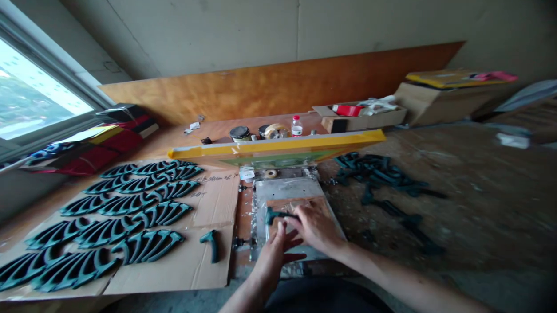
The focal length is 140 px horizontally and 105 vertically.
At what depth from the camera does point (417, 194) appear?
57.3cm

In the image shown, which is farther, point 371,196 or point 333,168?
point 333,168

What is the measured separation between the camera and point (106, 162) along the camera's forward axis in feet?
2.98

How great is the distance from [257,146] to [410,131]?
1.20 metres

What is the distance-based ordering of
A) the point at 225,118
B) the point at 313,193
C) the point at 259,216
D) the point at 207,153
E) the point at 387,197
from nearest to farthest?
the point at 207,153 → the point at 259,216 → the point at 313,193 → the point at 387,197 → the point at 225,118

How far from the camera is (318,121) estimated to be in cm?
112.5

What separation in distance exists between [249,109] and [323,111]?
0.65 m

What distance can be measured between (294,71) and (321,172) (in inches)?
35.39

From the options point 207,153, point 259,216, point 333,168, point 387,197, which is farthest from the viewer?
point 333,168

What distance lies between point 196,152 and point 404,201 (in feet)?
2.38

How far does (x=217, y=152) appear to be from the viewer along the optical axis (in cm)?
15.8

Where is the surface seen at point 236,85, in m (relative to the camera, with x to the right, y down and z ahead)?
(-0.316, -0.703, 0.950)

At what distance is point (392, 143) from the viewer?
2.721ft

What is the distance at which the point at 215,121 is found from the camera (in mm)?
1268

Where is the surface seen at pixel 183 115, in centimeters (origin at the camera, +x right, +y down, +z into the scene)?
(-89.8, -52.0, 119.2)

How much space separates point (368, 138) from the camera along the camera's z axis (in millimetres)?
164

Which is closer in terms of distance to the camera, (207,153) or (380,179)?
(207,153)

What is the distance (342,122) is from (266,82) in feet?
2.21

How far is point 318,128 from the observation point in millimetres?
1050

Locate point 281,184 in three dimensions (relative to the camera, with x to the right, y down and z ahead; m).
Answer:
(0.011, 0.146, 0.553)

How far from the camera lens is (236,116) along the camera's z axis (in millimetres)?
1233

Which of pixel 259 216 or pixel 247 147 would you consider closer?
pixel 247 147

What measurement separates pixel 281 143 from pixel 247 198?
525 millimetres
